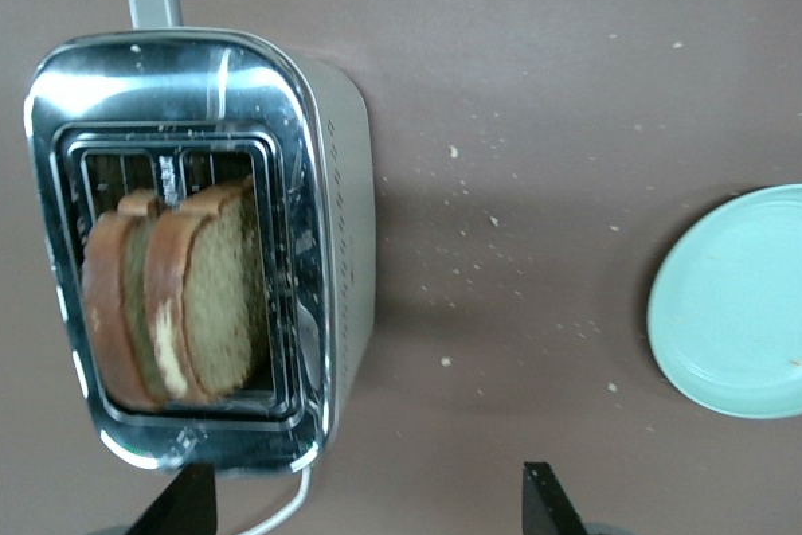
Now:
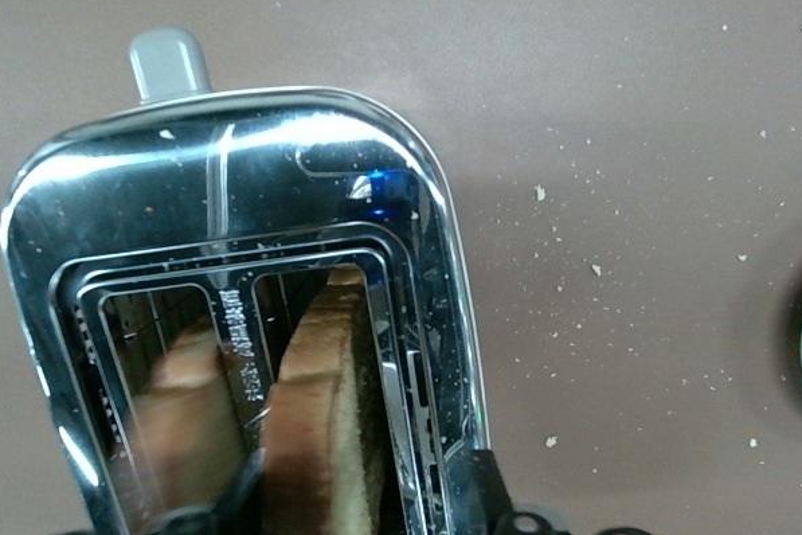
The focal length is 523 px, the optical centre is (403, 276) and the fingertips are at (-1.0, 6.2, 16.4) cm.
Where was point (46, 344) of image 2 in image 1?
[46, 179]
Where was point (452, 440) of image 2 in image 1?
[302, 281]
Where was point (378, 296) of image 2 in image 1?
[259, 175]
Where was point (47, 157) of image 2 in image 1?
[60, 54]
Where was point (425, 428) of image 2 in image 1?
[284, 269]
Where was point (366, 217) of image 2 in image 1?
[255, 119]
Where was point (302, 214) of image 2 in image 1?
[216, 112]
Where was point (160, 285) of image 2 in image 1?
[123, 149]
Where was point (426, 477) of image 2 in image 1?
[285, 308]
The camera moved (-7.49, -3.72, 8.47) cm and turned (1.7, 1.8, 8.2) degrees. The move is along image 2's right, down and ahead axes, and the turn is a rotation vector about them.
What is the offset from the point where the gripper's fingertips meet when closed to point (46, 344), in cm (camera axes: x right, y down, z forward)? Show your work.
Same point in image 1: (46, 179)
Lens distortion: small
With the camera's turn undone = (46, 179) rotated by (-1.7, -1.8, -8.2) degrees = (13, 247)
Shift in y = 247 − 344 = -97 px
Pixels from centre = 247 − 276 = -29 px
Depth = (focal length × move down − pixels from centre × move ahead) / shift = (523 × (-3.72) − (-29) × 8.47) / (-97) = (-1945.56 − (-245.63)) / (-97) = -1699.93 / (-97) = 17.5 cm
Right of the camera ≈ -12.1 cm
Down from the camera ≈ 2.3 cm
Offset = (right, down, depth) − fingertips = (-12.1, 2.3, 17.5) − (-1.0, 6.2, 16.4) = (-11.1, -3.9, 1.1) cm
Between the fingers? no
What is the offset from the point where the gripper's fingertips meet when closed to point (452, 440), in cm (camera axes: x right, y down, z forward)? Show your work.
Same point in image 1: (302, 281)
Lens distortion: small
With the camera's turn undone = (302, 281) rotated by (-1.7, -1.8, -8.2) degrees = (288, 312)
Shift in x = 288 − 452 = -164 px
Pixels from centre = 288 − 403 = -115 px
Depth = (focal length × move right − pixels from centre × move ahead) / shift = (523 × (-7.49) − (-115) × 8.47) / (-164) = (-3917.27 − (-974.05)) / (-164) = -2943.22 / (-164) = 17.9 cm
Right of the camera = (x − centre x) × depth / focal length = (452 − 403) × 17.9 / 523 = 1.7 cm
Down from the camera = (y − centre y) × depth / focal length = (440 − 276) × 17.9 / 523 = 5.6 cm
Offset = (right, down, depth) − fingertips = (1.7, 5.6, 17.9) − (-1.0, 6.2, 16.4) = (2.7, -0.6, 1.5) cm
Between the fingers? no
